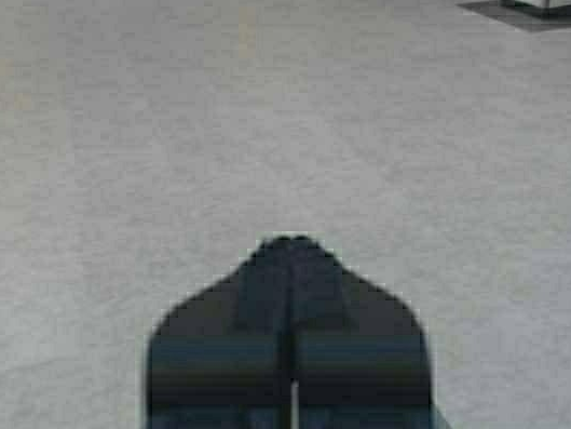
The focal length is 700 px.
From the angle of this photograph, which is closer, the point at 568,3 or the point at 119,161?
the point at 119,161

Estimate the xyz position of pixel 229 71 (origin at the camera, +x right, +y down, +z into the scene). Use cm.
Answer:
(-32.7, -82.8, 408.2)

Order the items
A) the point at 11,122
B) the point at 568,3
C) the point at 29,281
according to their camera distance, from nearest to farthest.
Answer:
the point at 29,281 < the point at 11,122 < the point at 568,3

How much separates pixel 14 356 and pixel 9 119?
1954 millimetres

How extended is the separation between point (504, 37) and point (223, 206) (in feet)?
9.045

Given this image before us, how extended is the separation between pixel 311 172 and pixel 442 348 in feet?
3.791

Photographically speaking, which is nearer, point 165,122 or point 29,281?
point 29,281

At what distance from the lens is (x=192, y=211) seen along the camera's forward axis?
102.37 inches

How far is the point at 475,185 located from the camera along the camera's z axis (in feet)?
8.749

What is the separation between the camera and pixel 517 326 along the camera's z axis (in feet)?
6.280

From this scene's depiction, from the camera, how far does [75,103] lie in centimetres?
373.1

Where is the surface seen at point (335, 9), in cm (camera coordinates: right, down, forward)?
(38.1, -159.3, 541.3)

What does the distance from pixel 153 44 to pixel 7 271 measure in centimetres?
272.3

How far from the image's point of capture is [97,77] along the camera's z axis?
4.114 metres

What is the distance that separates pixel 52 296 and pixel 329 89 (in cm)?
205.3

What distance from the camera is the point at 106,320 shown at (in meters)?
2.052

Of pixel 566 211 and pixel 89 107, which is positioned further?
pixel 89 107

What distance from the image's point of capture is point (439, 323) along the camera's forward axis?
194.3cm

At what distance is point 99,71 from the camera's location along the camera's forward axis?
13.805ft

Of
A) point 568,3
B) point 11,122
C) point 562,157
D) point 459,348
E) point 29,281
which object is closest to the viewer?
point 459,348

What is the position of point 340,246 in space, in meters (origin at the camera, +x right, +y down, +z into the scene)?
(0.179, 0.106, 2.301)

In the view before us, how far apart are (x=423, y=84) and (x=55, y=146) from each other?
1894mm

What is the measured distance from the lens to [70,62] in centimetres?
444.5
